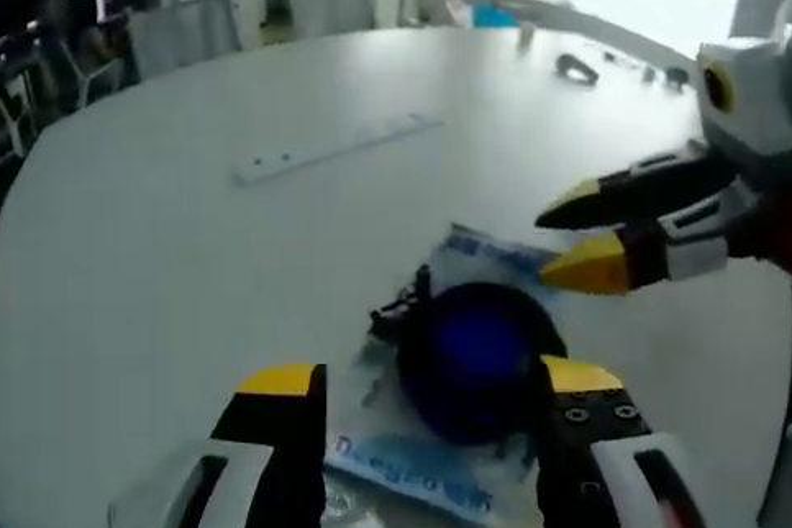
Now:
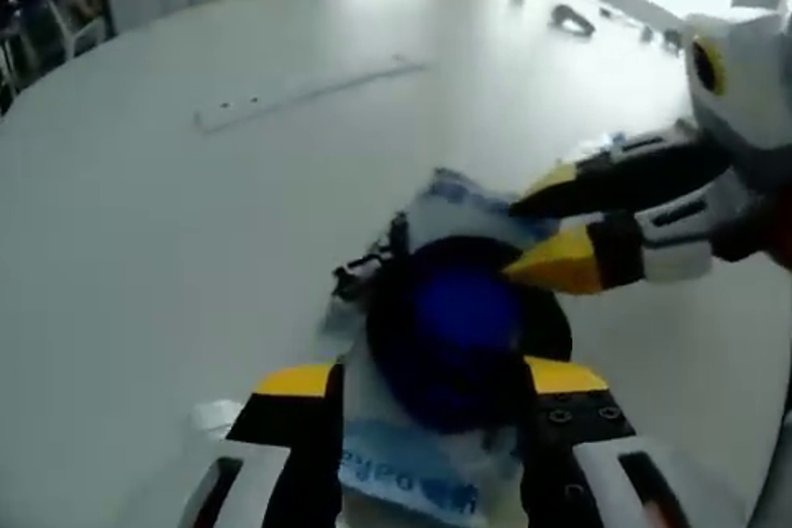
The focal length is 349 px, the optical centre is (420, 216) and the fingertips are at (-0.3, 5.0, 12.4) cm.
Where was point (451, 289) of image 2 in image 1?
[468, 327]
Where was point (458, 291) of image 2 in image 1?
[473, 328]
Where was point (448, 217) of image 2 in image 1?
[464, 267]
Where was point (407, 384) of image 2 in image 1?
[431, 404]
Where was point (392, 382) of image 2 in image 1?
[419, 404]
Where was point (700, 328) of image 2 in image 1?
[707, 343]
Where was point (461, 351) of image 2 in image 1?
[477, 377]
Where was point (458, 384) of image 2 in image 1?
[474, 404]
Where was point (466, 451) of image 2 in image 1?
[481, 460]
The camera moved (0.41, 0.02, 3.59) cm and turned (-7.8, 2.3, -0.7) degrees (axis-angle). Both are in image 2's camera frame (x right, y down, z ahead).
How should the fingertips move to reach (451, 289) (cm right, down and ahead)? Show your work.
Match in image 1: (468, 327)
Lens distortion: too large to triangulate
Depth by eye ≈ 19.1 cm
Right of the camera = (x - centre x) · depth / focal length = (451 - 420) · 19.1 / 349 = 1.7 cm
Down from the camera = (y - centre y) · depth / focal length = (289 - 216) · 19.1 / 349 = 4.0 cm
Offset = (right, down, depth) - fingertips = (1.7, 4.0, 19.1) - (-0.3, 5.0, 12.4) = (2.0, -1.0, 6.7) cm
If I closed now, would that point be between the fingertips? no
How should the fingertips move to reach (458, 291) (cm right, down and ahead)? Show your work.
Match in image 1: (473, 328)
Lens distortion: too large to triangulate
Depth by eye ≈ 19.0 cm
Right of the camera = (x - centre x) · depth / focal length = (458 - 420) · 19.0 / 349 = 2.1 cm
Down from the camera = (y - centre y) · depth / focal length = (291 - 216) · 19.0 / 349 = 4.1 cm
Offset = (right, down, depth) - fingertips = (2.1, 4.1, 19.0) - (-0.3, 5.0, 12.4) = (2.4, -0.9, 6.6) cm
If I closed now, would that point be between the fingertips? no
